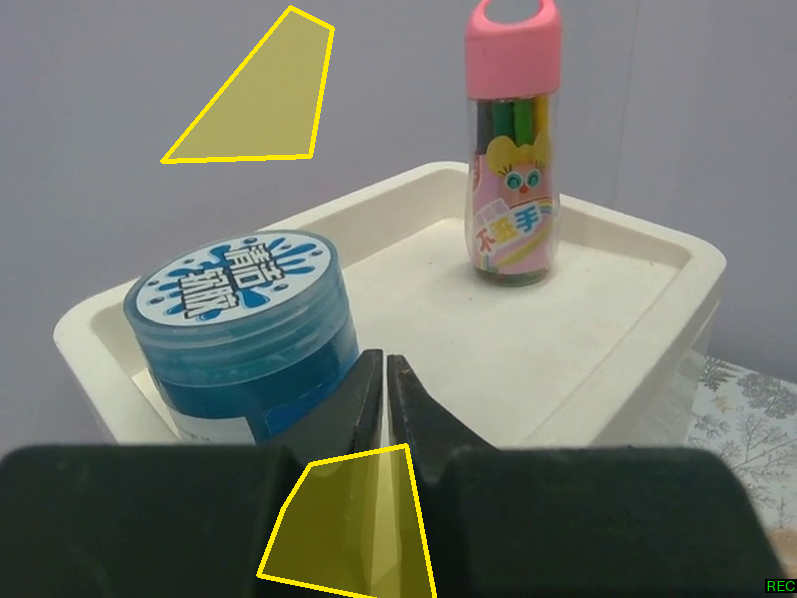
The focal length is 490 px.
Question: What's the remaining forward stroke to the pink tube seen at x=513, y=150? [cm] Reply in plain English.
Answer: Approximately 11.8 cm.

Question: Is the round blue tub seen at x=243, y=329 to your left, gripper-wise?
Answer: Yes.

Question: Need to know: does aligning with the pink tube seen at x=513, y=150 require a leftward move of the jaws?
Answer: No.

